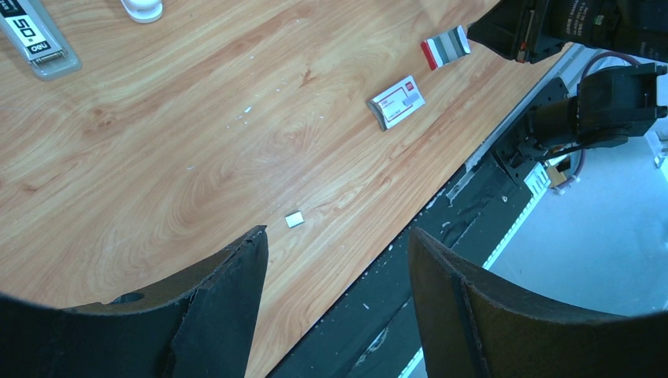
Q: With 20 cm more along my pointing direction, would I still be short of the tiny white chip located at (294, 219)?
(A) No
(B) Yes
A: (A) No
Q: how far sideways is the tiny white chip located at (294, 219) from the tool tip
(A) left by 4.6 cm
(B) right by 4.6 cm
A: (A) left by 4.6 cm
